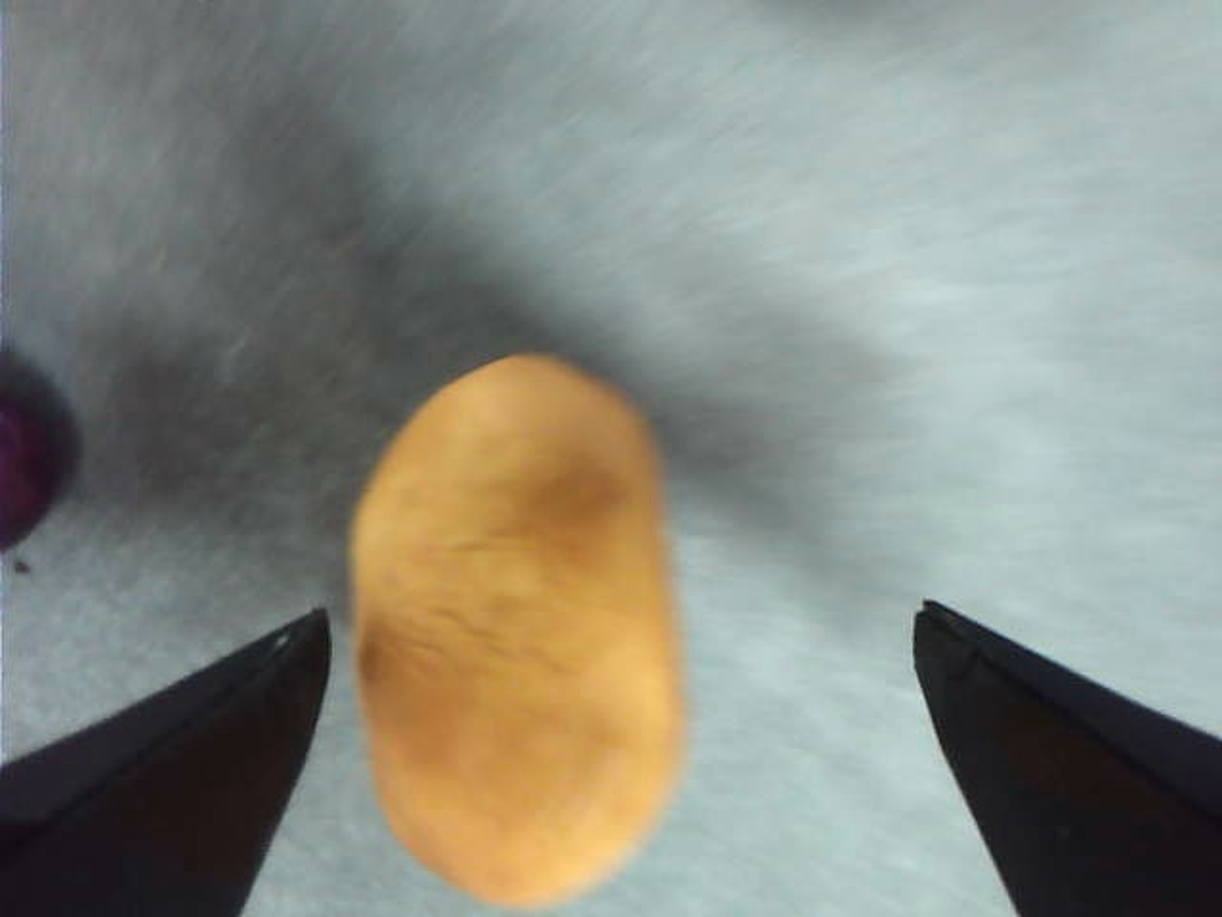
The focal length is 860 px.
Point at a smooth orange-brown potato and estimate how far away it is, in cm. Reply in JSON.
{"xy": [520, 660], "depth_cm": 13.0}
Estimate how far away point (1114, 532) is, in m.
0.181
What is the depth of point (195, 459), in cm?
18.9
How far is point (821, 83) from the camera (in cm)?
18.4
